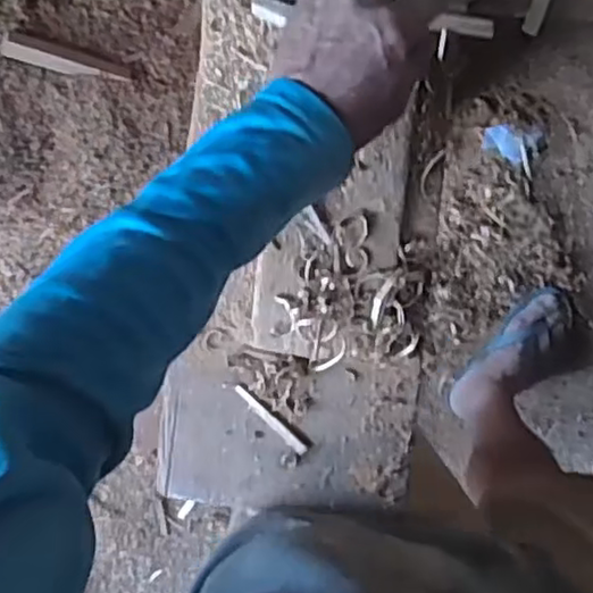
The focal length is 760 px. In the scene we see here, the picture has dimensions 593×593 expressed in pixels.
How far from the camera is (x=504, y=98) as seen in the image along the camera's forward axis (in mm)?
1165

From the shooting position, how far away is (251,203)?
408 millimetres

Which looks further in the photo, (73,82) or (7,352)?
(73,82)

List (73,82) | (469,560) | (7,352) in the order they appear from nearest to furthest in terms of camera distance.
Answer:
(7,352), (469,560), (73,82)

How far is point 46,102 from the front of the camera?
1010 millimetres

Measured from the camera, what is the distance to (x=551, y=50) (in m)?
1.166

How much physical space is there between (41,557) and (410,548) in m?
0.321

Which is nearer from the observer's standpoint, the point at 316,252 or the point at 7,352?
the point at 7,352

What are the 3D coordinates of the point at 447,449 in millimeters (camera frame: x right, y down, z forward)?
(253, 255, 1290)

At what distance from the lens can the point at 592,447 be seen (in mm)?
1256

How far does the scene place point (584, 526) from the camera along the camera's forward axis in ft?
2.233

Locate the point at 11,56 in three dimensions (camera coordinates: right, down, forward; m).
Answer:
(-0.371, -0.313, 0.972)

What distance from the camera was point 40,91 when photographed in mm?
1004

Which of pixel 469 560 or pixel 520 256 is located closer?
pixel 469 560

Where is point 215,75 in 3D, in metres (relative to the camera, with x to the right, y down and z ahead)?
(-0.063, -0.171, 0.578)

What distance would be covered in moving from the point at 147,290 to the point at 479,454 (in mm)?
727

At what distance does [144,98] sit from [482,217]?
54.9 centimetres

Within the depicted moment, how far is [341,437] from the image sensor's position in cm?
60.7

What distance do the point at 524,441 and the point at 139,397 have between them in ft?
2.537

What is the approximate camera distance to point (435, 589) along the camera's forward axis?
480mm

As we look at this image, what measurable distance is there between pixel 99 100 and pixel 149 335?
2.415 ft

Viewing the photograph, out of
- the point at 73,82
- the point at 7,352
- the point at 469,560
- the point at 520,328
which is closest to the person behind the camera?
the point at 7,352

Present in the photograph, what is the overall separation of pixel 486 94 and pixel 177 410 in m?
0.768
